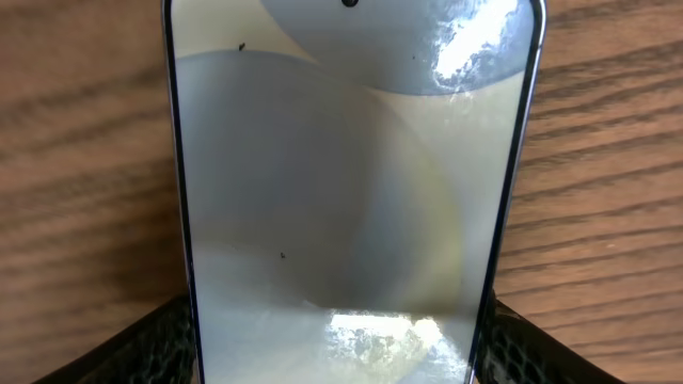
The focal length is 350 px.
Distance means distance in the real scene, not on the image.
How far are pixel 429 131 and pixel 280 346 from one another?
65 mm

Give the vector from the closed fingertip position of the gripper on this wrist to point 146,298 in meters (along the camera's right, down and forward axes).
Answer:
(-0.054, -0.004, 0.002)

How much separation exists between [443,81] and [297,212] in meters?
0.041

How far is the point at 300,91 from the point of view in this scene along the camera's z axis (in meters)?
0.070

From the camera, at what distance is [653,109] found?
0.088 m

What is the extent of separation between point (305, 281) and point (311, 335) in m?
0.016

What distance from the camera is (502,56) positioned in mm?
68

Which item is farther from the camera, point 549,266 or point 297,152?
point 549,266

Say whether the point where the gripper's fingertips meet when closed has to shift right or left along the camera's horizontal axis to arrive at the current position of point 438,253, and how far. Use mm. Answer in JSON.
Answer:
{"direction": "right", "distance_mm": 23}

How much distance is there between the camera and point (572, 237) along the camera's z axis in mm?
98

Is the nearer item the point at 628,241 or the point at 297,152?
the point at 297,152

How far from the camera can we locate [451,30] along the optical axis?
66mm

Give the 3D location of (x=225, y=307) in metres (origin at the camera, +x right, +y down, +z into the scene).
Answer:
(-0.029, 0.029, 0.086)

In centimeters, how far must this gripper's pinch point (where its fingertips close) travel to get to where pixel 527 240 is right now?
5.7

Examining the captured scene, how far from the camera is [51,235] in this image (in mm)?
90

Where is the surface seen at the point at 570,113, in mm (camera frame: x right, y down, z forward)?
(58, -20, 87)

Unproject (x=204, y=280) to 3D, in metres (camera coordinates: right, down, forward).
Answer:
(-0.034, 0.021, 0.084)

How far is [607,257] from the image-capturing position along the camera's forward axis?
0.331ft

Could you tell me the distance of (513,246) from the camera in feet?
0.321

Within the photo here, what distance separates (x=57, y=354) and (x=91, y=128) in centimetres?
7.0

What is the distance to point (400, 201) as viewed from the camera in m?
0.077

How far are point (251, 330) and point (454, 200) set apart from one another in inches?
2.33
